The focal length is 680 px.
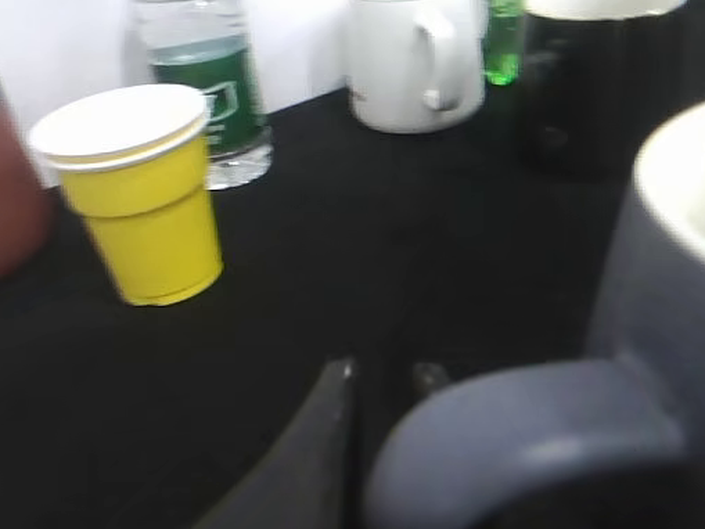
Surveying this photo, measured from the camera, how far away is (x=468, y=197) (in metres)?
0.356

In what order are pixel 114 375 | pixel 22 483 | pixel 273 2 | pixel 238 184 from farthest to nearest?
pixel 273 2 > pixel 238 184 > pixel 114 375 > pixel 22 483

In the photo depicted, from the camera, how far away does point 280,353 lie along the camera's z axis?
0.273 meters

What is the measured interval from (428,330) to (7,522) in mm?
157

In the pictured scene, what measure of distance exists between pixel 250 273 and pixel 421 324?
0.304 ft

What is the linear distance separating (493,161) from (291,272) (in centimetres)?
14.3

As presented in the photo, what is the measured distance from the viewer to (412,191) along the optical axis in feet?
1.215

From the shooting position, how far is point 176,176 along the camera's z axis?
0.927 ft

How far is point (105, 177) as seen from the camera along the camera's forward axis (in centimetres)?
27.2

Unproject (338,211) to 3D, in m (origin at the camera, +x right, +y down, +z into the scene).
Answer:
(-0.007, -0.029, 0.363)

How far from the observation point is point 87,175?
27.1 cm

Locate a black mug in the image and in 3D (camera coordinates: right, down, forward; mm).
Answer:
(604, 65), at (123, -97, 326)

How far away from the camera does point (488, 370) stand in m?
0.250

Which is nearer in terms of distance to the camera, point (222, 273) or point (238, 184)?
point (222, 273)

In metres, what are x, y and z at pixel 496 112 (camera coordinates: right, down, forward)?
(0.095, -0.100, 0.444)

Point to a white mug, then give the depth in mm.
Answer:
(410, 47), 403 mm

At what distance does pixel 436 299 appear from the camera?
11.32 inches

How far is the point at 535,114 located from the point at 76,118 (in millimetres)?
226
